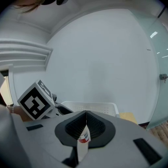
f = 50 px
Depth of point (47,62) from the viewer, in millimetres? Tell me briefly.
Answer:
About 1166 millimeters.
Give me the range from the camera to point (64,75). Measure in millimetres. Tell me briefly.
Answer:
About 966 millimeters from the camera.
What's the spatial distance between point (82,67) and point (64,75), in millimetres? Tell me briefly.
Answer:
Straight line: 434 millimeters.
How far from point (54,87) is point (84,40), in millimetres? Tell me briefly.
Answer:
1189 millimeters
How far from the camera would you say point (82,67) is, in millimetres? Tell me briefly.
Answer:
773 millimeters from the camera.
